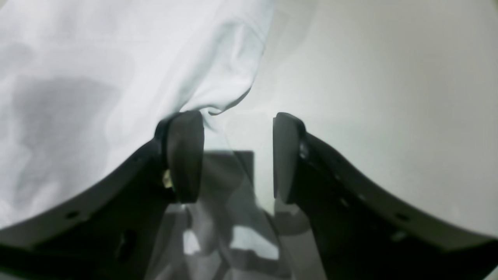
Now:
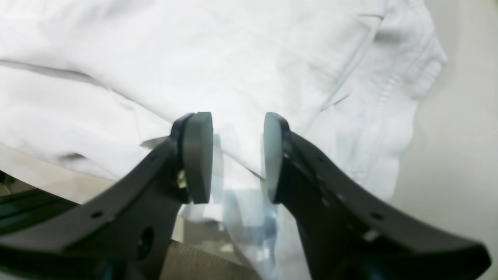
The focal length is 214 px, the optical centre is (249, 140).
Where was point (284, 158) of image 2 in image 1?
on the gripper
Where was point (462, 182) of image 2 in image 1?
out of view
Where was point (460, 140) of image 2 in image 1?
out of view
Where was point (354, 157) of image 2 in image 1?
out of view
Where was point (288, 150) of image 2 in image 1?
on the gripper
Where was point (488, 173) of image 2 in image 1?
out of view
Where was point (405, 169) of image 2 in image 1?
out of view
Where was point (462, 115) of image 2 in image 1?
out of view
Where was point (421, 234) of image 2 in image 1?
on the gripper
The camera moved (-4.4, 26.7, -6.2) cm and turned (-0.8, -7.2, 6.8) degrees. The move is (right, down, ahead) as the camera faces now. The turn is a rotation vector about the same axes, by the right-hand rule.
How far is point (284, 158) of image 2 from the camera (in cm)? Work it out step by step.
Match in image 1: it moves with the camera, so can't triangulate
Depth ≈ 8.3 cm
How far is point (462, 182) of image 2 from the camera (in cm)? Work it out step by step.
Match in image 1: out of view, so can't triangulate
Depth ≈ 15.8 cm
